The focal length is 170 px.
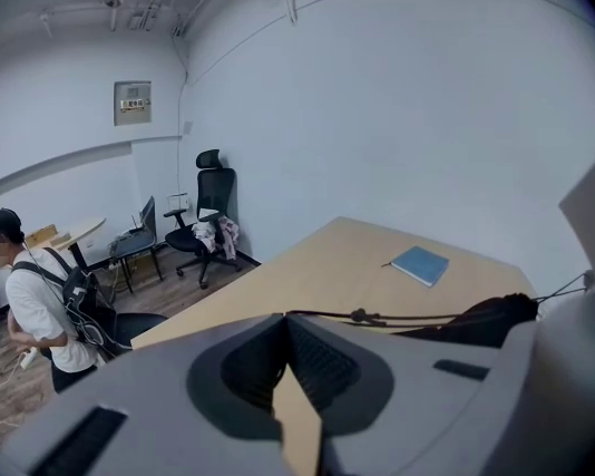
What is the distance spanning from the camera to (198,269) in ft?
5.033

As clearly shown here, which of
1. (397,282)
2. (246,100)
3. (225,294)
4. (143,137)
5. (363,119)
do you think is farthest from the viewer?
(143,137)

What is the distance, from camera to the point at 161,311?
102.0 cm

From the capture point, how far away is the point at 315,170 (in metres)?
0.938

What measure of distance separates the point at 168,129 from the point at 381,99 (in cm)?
222.1

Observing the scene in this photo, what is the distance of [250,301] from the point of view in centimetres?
34.6

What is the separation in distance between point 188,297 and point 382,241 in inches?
57.24

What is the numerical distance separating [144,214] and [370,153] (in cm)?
175.2

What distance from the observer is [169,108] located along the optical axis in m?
1.356

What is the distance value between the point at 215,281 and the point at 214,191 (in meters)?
0.861

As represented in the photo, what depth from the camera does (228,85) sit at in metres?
1.058

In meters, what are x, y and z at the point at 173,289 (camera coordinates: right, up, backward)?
(-1.114, -0.477, -1.247)

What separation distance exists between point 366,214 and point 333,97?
0.644m

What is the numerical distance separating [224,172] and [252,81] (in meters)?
0.803

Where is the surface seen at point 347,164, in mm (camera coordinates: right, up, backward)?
(264, 382, -821)

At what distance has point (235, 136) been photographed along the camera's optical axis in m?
1.220

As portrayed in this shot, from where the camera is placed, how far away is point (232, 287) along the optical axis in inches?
14.94

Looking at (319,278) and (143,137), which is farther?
(143,137)

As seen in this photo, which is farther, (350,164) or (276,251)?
(276,251)

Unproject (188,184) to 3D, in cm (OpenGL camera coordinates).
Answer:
(-140.6, 70.1, -185.3)

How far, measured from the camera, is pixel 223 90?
111.5cm

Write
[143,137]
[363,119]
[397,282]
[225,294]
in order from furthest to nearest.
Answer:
[143,137] > [363,119] > [397,282] > [225,294]

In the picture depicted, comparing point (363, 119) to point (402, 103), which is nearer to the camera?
point (402, 103)
